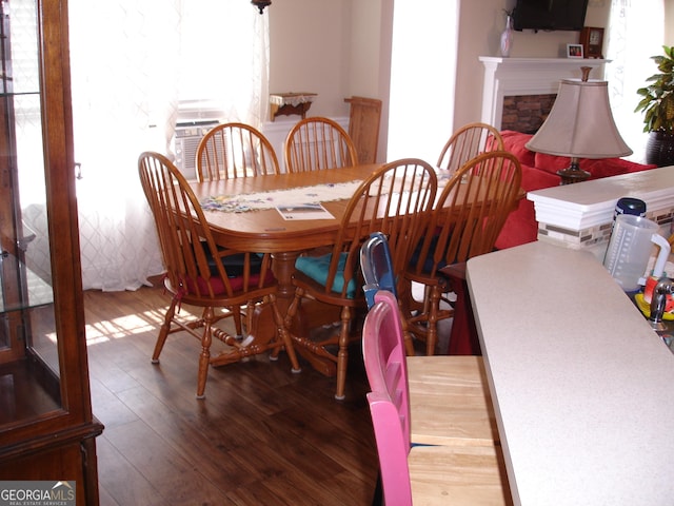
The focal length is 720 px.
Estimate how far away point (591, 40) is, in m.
6.406
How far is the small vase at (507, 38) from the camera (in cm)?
555.5
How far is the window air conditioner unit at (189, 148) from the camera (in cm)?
433.6
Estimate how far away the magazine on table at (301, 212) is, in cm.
287.1
